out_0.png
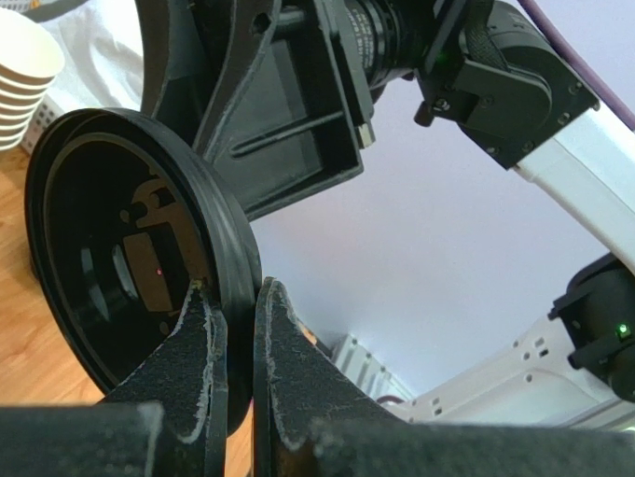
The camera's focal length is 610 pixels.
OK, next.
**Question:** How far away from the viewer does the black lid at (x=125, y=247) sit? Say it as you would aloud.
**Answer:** Eighteen centimetres

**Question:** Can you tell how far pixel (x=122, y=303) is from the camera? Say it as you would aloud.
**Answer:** Eighteen centimetres

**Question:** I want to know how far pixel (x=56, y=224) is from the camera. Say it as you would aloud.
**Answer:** Seventeen centimetres

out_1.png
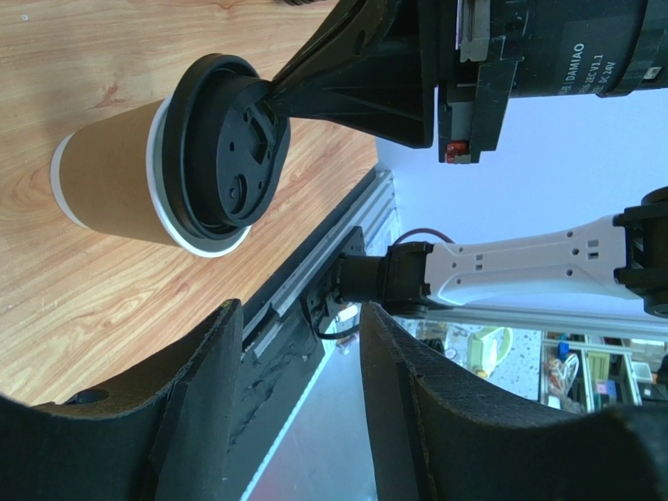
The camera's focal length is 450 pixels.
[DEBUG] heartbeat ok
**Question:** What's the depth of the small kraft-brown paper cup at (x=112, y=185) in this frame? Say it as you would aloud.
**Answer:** Twenty-one centimetres

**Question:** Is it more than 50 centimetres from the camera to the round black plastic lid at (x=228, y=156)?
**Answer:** No

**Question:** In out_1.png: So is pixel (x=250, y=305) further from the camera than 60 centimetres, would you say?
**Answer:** No

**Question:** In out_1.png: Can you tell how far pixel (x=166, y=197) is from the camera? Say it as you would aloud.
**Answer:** Nineteen centimetres

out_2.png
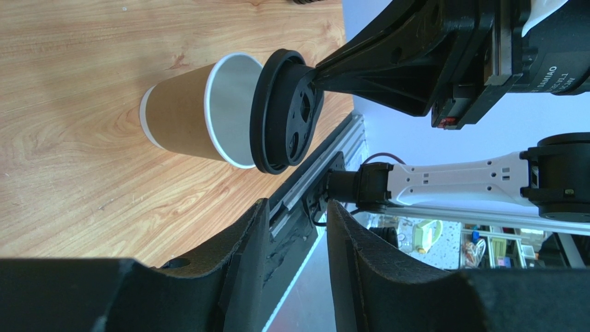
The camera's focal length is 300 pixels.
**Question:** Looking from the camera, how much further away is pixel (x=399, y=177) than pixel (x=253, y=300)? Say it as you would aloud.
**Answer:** Thirty-nine centimetres

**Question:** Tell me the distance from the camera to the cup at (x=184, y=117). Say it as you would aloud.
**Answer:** Twenty-one centimetres

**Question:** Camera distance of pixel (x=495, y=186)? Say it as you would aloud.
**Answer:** Thirty-eight centimetres

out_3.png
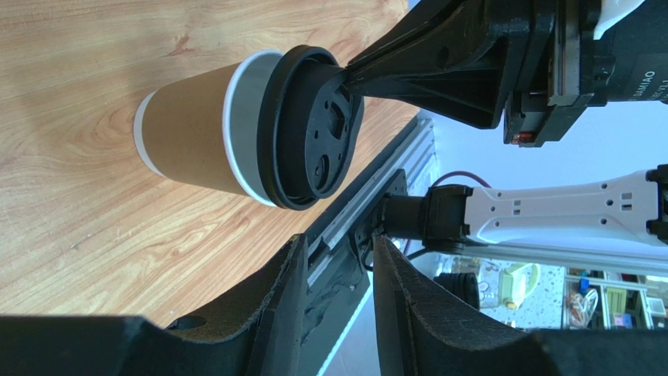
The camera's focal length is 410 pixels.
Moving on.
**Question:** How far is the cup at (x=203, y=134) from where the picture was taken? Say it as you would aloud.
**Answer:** Twenty-one centimetres

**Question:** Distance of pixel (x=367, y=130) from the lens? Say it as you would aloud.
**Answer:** Fifty-six centimetres

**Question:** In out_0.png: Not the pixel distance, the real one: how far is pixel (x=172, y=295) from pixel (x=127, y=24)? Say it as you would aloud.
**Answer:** Fifty-six centimetres

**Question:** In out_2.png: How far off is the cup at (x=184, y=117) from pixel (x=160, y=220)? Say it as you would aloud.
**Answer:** Eleven centimetres

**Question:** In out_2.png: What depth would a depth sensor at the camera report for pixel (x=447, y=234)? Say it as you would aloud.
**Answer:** Two hundred thirty-nine centimetres

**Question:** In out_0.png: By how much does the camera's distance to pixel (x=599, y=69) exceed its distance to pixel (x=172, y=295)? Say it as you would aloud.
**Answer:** Fifty-four centimetres

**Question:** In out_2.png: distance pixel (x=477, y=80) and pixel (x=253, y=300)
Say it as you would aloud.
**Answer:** Fourteen centimetres

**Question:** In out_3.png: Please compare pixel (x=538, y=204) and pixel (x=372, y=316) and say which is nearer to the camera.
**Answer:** Pixel (x=538, y=204)

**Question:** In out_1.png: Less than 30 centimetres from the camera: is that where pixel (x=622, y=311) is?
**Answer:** No

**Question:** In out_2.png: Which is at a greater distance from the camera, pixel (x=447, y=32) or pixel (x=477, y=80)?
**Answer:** Pixel (x=477, y=80)

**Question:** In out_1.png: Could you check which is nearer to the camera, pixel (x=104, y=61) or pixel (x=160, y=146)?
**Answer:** Pixel (x=160, y=146)

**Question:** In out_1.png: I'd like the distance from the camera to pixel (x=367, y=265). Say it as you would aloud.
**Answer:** Fifty-eight centimetres

